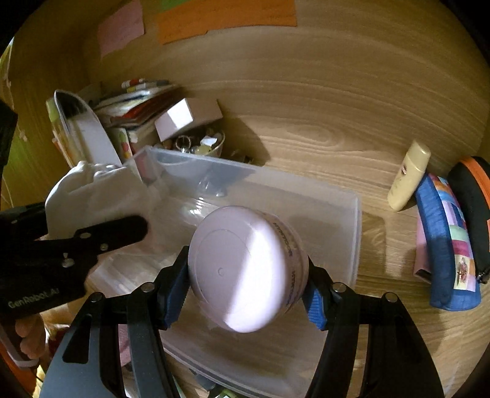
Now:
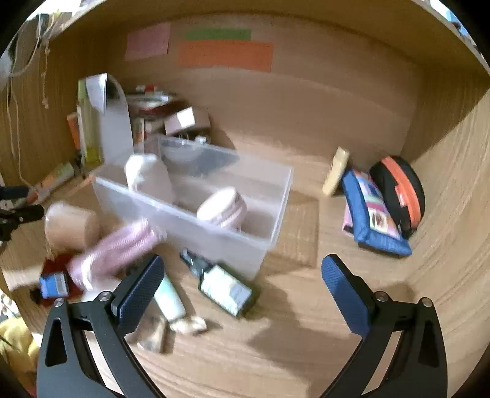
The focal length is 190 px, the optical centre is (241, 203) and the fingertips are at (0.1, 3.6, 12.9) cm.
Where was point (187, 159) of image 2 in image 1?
[193, 175]
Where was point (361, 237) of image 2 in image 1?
[440, 303]
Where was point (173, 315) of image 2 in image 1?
out of view
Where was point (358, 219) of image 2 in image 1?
[441, 274]
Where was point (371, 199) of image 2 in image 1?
[456, 234]
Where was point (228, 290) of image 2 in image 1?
out of view
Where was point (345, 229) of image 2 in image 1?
[418, 273]
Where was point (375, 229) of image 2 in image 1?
[458, 289]
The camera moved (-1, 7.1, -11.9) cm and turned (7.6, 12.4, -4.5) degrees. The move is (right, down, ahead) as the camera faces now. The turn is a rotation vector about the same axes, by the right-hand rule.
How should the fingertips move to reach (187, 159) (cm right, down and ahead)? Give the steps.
Match in image 1: (193, 175)
Lens distortion: small
Corrected for the turn = (193, 175) rotated by (-7.6, -12.4, 4.5) degrees = (148, 194)
Parallax in x = 148 - 187 = -39 px
Pixels from centre = 148 - 241 = -93 px
Depth = (focal length × move right - pixels from centre × move ahead) / parallax = (190 × (-1) - (-93) × (-11.9)) / (-39) = (-190 - 1106.7) / (-39) = -1296.7 / (-39) = 33.2 cm
Right of the camera ≈ -10.0 cm
Down from the camera ≈ -8.1 cm
Offset = (right, down, depth) - fingertips = (-10.0, -8.1, 33.2) - (0.1, 3.6, 12.9) = (-10.1, -11.7, 20.3) cm
Between the fingers? no
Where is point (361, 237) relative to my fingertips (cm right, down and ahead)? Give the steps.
Match in image 1: (440, 303)
Lens distortion: too large to triangulate
Estimated depth ≈ 22.1 cm
Right of the camera ≈ 16.5 cm
Down from the camera ≈ 4.7 cm
Offset = (right, down, depth) - fingertips = (16.5, 4.7, 22.1) - (0.1, 3.6, 12.9) = (16.4, 1.1, 9.2) cm
Between the fingers? no
